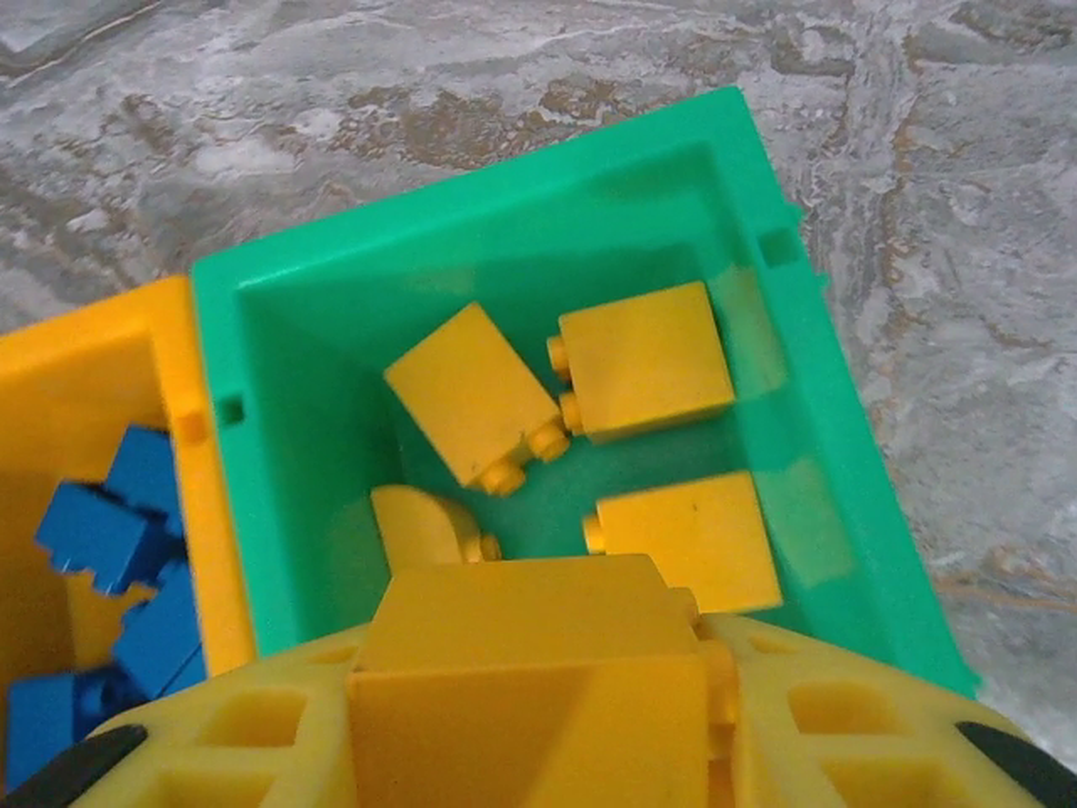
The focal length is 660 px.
Q1. The small blue brick seen at (88, 531) — how long is it, in cm? Round it. Digits only.
A1. 4

Q2. Camera distance of the yellow brick seen at (641, 361), in cm? Round it. Digits only.
A2. 17

Q3. Is the breadth of the yellow brick seen at (641, 361) smaller than 2 cm?
A3. No.

